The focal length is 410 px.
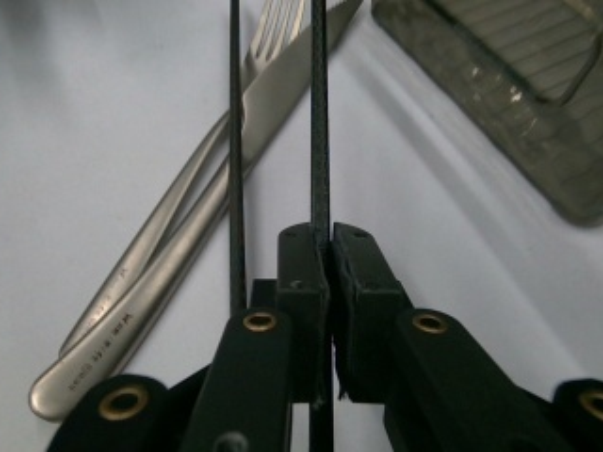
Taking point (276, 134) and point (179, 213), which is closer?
point (179, 213)

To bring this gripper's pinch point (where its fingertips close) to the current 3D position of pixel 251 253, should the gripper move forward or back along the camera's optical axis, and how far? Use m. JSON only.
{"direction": "forward", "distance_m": 0.041}

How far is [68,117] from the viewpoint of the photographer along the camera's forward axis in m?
0.19

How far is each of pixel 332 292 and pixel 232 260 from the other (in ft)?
0.23

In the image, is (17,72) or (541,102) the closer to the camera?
(541,102)

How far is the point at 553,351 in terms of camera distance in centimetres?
13.2

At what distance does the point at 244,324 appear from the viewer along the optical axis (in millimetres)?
66

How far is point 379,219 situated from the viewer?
0.16 m

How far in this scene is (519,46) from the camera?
14.1cm

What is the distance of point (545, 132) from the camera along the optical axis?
145 mm

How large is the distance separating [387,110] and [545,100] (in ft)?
0.21

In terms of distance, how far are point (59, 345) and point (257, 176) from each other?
0.10 meters

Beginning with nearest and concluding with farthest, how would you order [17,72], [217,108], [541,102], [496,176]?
[541,102] < [496,176] < [217,108] < [17,72]

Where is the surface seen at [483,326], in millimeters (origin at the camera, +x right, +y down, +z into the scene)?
(59, 33, 137)

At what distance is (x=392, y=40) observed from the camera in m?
0.20

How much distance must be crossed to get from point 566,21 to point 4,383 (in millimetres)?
212

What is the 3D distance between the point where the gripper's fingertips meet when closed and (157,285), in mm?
63

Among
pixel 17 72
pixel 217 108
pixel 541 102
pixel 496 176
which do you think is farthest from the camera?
pixel 17 72

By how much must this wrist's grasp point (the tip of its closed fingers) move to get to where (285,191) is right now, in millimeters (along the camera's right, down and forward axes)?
(-10, -21, 54)

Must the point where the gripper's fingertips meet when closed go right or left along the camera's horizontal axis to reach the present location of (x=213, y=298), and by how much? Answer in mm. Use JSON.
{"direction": "left", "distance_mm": 34}

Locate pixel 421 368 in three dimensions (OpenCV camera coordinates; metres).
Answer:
(0.017, 0.020, 0.059)

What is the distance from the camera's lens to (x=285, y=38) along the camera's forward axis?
0.20 meters

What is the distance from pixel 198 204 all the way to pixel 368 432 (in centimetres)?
9.7

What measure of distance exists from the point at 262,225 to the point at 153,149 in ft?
0.21

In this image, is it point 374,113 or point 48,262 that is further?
point 374,113

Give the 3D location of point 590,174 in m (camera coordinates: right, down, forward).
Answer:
(0.093, -0.017, 0.136)

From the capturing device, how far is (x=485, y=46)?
0.15 m
